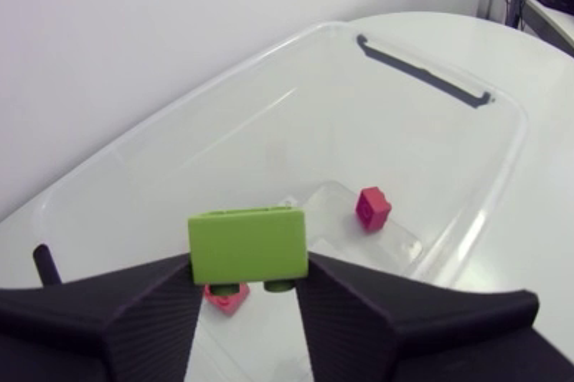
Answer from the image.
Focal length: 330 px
(1) Is the lime green brick near (248,243)'s width bigger than 8 millimeters?
(A) Yes
(B) No
Solution: (A)
(2) Camera-to-lime green brick near (248,243) range?
(A) 40 millimeters
(B) 87 millimeters
Solution: (B)
(3) How long do you think the lime green brick near (248,243) is?
(A) 31 millimeters
(B) 17 millimeters
(C) 100 millimeters
(D) 56 millimeters
Solution: (A)
